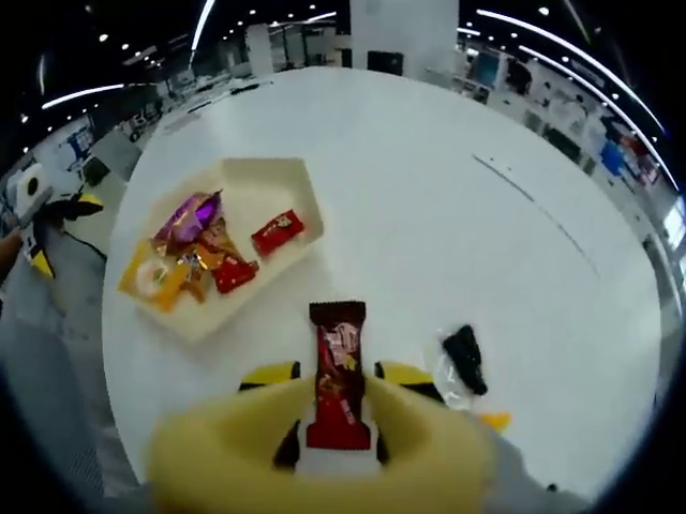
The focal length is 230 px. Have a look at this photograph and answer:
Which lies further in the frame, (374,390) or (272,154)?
(272,154)

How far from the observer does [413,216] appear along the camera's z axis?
209 millimetres

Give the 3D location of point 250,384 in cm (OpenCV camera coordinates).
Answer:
(-3.2, 4.4, 6.9)

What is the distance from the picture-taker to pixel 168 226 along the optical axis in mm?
186

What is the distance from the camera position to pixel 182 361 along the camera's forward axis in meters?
0.134

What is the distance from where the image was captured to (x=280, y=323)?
15.3 cm

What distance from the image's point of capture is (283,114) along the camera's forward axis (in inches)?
16.48

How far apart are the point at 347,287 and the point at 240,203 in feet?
0.494

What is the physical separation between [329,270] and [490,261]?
0.148 meters

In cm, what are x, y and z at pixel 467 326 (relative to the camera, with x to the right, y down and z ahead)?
(9.2, 4.5, 13.7)

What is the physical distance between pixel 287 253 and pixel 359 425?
135 mm

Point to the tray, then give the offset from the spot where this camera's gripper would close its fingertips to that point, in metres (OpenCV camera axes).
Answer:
(268, 184), offset (-0.090, -0.144, 0.107)

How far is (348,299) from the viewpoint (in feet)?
0.533

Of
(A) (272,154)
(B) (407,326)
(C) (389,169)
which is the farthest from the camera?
(A) (272,154)

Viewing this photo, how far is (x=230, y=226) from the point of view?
0.205 m

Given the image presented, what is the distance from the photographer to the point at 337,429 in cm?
8.8

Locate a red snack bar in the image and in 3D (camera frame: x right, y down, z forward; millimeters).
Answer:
[338,341], at (0, 41, 113)

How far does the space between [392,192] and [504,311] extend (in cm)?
16.4

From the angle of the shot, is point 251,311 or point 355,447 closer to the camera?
point 355,447
